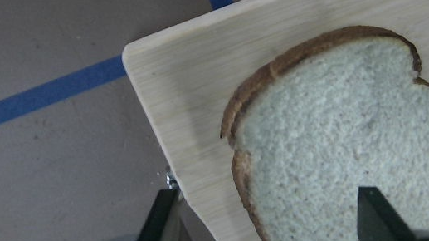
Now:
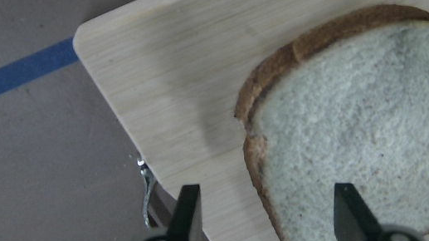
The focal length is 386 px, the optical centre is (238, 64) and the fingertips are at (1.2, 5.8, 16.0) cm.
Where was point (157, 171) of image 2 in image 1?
[184, 185]
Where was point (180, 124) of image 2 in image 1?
[209, 138]
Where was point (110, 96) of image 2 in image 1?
[149, 108]
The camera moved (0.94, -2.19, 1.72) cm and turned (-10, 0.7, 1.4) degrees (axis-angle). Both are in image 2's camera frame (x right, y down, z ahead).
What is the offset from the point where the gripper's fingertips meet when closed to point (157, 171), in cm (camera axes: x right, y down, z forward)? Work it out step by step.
In image 1: (184, 185)
Lens distortion: small
With the camera's turn undone = (184, 185) rotated by (10, -0.7, -1.4) degrees = (183, 116)
Shift in y = 116 − 171 = -55 px
Pixels from centre = 116 − 64 = 52 px
Depth = (focal length × move down − pixels from centre × move ahead) ÷ shift = (386 × (-2.19) − 52 × 1.72) ÷ (-55) = (-845.34 − 89.44) ÷ (-55) = -934.78 ÷ (-55) = 17.0 cm
Right of the camera = (x − centre x) × depth ÷ focal length = (157 − 238) × 17.0 ÷ 386 = -3.6 cm
Down from the camera = (y − centre y) × depth ÷ focal length = (171 − 64) × 17.0 ÷ 386 = 4.7 cm
Offset = (right, down, depth) − fingertips = (-3.6, 4.7, 17.0) − (1.2, 5.8, 16.0) = (-4.8, -1.1, 1.0) cm
If I closed now, would that point be between the fingertips? maybe
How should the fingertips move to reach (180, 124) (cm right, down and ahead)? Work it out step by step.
In image 1: (209, 138)
Lens distortion: small
With the camera's turn undone = (209, 138) rotated by (10, -0.7, -1.4) degrees = (206, 71)
Shift in y = 71 − 124 = -53 px
Pixels from centre = 71 − 64 = 7 px
Depth = (focal length × move down − pixels from centre × move ahead) ÷ shift = (386 × (-2.19) − 7 × 1.72) ÷ (-53) = (-845.34 − 12.04) ÷ (-53) = -857.38 ÷ (-53) = 16.2 cm
Right of the camera = (x − centre x) × depth ÷ focal length = (180 − 238) × 16.2 ÷ 386 = -2.4 cm
Down from the camera = (y − centre y) × depth ÷ focal length = (124 − 64) × 16.2 ÷ 386 = 2.5 cm
Offset = (right, down, depth) − fingertips = (-2.4, 2.5, 16.2) − (1.2, 5.8, 16.0) = (-3.6, -3.3, 0.2) cm
If I closed now, would that point be between the fingertips? no
